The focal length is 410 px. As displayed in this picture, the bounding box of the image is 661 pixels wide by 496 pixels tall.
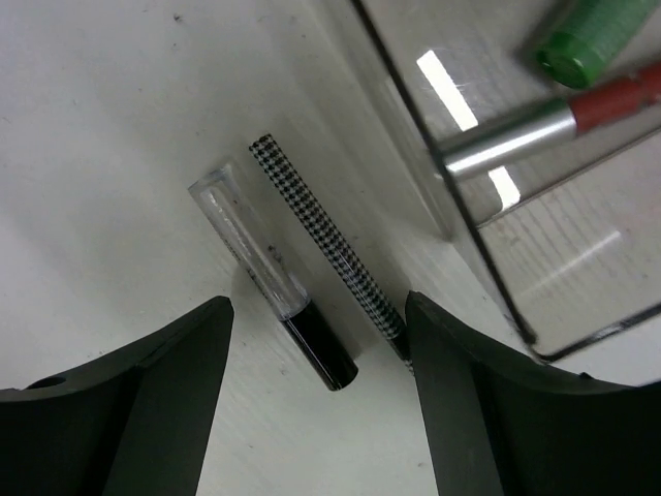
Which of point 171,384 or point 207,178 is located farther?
point 207,178

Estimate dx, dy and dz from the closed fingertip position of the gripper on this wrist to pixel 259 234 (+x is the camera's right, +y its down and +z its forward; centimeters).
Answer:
(-2.1, -2.5, 0.0)

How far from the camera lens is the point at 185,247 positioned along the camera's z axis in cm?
15.3

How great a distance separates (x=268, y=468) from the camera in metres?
0.181

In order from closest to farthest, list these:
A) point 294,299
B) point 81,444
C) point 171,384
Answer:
point 81,444
point 171,384
point 294,299

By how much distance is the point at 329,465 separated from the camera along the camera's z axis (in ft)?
0.583

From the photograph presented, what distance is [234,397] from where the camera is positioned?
0.562ft

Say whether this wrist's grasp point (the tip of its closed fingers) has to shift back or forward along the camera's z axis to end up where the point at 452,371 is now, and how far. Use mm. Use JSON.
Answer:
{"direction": "back", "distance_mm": 57}

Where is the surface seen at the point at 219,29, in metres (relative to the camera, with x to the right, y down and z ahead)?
(-0.037, -0.072, 0.131)

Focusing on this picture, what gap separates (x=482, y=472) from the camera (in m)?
0.075

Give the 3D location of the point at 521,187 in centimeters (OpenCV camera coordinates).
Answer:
(6.4, -2.1, 13.7)

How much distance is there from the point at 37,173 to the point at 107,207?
1.12 inches

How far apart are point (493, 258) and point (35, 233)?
0.173 meters

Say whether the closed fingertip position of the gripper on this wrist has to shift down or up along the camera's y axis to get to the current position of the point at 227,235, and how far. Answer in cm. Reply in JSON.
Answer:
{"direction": "up", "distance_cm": 2.5}

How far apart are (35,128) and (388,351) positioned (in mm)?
154

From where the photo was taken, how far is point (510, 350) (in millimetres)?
91

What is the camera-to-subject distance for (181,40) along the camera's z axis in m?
0.133

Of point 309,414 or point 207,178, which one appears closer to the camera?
point 207,178

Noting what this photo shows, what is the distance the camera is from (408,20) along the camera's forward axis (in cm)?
12.5

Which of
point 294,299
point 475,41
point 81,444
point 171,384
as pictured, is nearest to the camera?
point 81,444

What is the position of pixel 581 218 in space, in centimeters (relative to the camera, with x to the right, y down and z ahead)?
(8.6, -1.1, 13.9)

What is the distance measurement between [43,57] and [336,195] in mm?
110

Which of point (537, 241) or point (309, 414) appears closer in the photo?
point (537, 241)

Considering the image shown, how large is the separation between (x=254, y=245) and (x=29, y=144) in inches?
3.52

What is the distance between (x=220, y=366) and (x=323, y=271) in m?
0.049

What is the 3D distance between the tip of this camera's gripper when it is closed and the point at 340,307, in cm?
1.1

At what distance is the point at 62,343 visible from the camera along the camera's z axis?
0.559 ft
